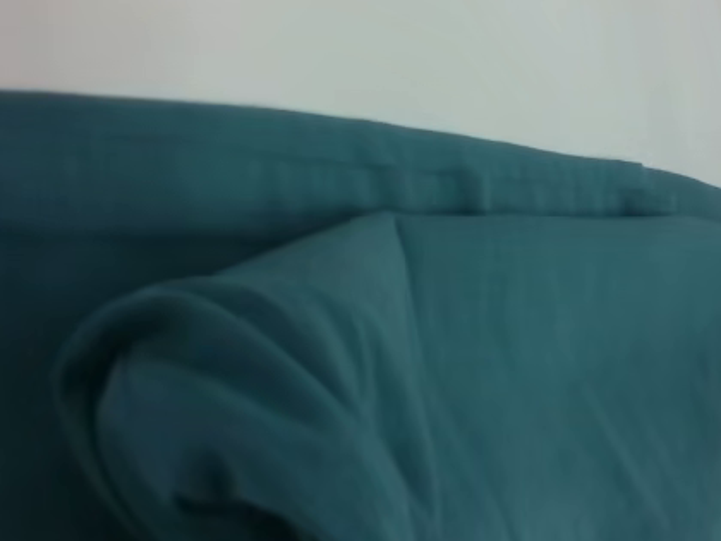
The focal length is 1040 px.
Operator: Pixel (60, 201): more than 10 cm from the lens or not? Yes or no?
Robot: Yes
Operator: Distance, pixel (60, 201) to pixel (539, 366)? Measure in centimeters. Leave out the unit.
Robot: 17.2
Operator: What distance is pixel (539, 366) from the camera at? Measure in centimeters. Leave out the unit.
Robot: 32.4
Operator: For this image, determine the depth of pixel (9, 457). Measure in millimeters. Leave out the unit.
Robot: 181
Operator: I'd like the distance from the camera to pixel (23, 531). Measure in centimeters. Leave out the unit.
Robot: 18.0
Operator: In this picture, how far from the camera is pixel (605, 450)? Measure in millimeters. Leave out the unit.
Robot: 343
